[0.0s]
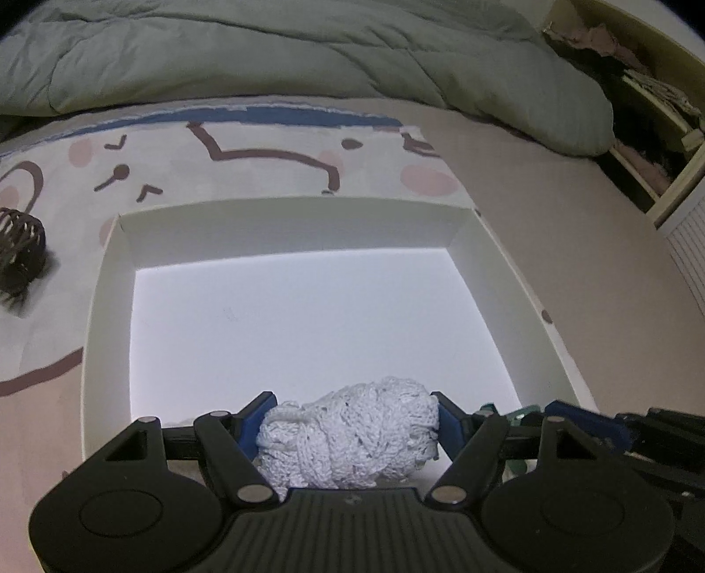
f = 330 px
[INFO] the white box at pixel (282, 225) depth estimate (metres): 0.215
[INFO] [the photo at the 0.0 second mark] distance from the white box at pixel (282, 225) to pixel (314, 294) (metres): 0.053
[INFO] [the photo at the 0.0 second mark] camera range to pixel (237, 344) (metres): 0.189
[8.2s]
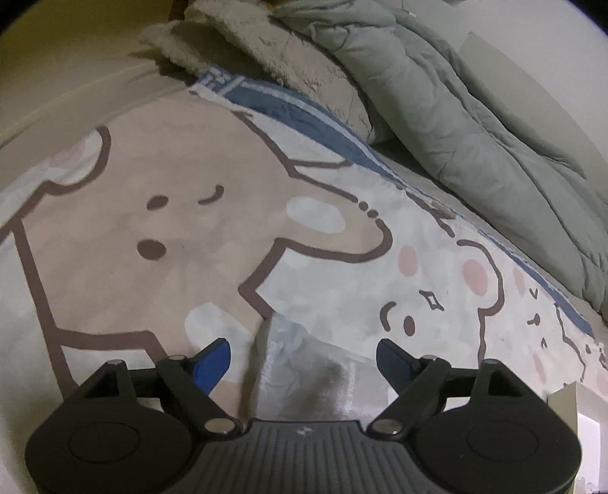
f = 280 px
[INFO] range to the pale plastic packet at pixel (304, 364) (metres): 0.179
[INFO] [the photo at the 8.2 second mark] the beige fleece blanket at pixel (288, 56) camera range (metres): 0.334
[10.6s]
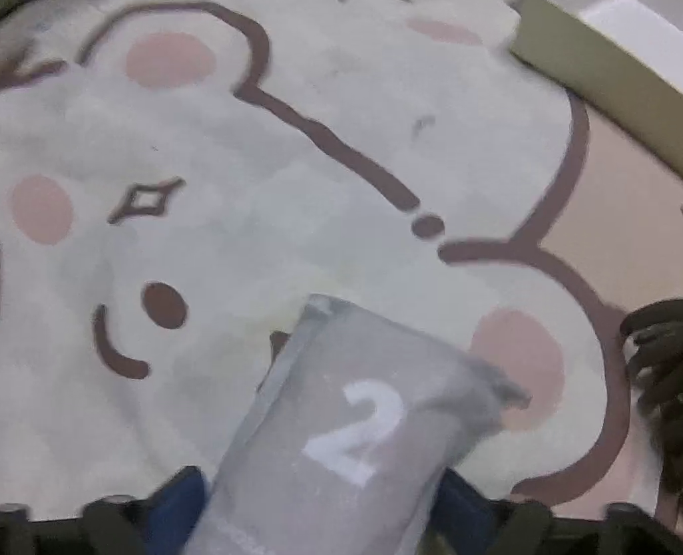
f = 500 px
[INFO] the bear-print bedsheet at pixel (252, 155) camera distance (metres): 0.218
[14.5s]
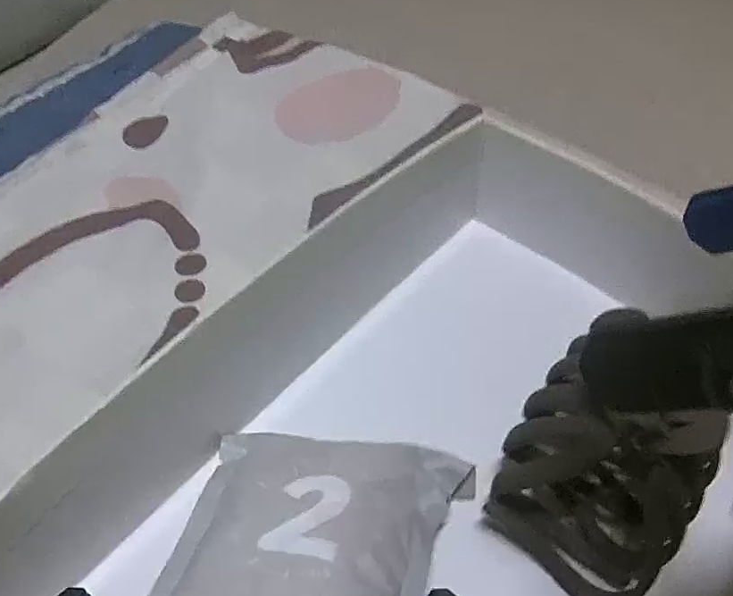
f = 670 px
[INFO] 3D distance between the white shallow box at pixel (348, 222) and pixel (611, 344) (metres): 0.093
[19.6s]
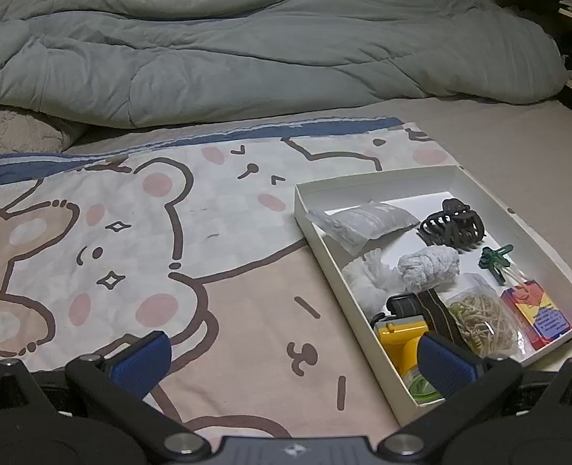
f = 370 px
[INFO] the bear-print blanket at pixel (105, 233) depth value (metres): 0.462
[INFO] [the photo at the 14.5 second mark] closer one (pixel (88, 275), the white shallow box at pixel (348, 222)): white shallow box at pixel (348, 222)
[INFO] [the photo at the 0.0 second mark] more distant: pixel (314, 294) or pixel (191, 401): pixel (314, 294)
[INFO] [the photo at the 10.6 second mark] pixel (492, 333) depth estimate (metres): 0.179
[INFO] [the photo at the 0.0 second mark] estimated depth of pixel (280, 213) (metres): 0.207
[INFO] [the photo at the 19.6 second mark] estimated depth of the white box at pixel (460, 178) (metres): 0.529
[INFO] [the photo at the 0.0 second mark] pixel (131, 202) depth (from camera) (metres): 0.224
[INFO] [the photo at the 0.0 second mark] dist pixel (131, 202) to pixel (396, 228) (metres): 0.229
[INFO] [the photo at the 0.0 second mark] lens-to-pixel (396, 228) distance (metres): 0.249
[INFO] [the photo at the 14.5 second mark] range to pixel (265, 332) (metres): 0.202
